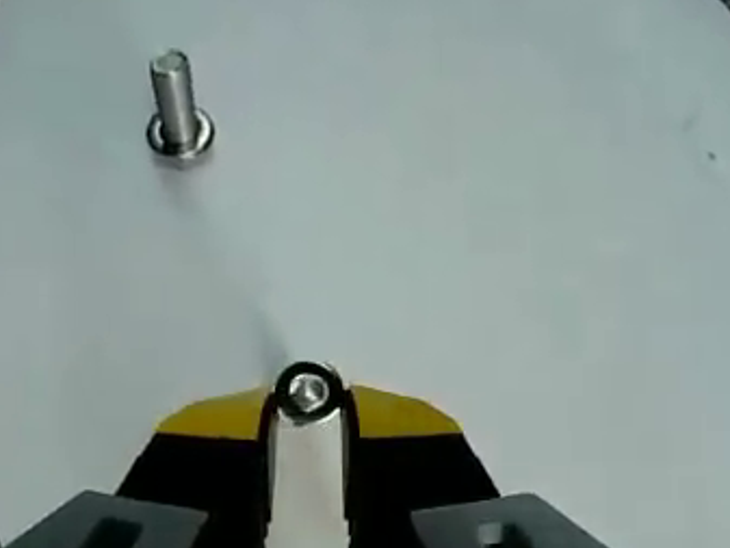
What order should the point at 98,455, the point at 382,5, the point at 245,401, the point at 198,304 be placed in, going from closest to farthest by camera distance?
the point at 245,401
the point at 98,455
the point at 198,304
the point at 382,5

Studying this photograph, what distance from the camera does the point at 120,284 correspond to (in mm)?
198

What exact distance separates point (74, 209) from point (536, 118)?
0.307 meters

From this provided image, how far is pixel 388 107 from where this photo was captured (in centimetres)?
27.6

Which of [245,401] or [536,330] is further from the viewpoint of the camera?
[536,330]

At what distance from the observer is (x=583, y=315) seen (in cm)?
24.8

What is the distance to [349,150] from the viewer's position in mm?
256

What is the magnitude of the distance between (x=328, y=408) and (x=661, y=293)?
0.838 ft

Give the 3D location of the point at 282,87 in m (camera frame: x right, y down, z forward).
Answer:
(-0.050, -0.116, 0.265)

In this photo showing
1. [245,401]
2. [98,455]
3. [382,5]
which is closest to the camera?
[245,401]

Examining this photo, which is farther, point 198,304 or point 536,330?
point 536,330

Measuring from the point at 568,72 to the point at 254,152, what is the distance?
27.7 centimetres

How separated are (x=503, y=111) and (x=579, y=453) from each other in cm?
22.6

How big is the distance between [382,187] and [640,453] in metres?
0.226

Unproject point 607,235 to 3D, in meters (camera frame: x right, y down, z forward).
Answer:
(0.163, -0.019, 0.276)

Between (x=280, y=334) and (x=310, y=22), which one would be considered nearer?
(x=280, y=334)

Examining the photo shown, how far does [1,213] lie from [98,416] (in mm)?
128

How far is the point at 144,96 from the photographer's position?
241 mm

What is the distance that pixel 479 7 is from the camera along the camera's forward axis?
1.152 feet

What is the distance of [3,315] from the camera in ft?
0.576

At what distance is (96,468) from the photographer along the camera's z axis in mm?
165

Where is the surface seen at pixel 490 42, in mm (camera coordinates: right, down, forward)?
(109, -183, 331)

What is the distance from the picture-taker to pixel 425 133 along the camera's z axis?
273 millimetres
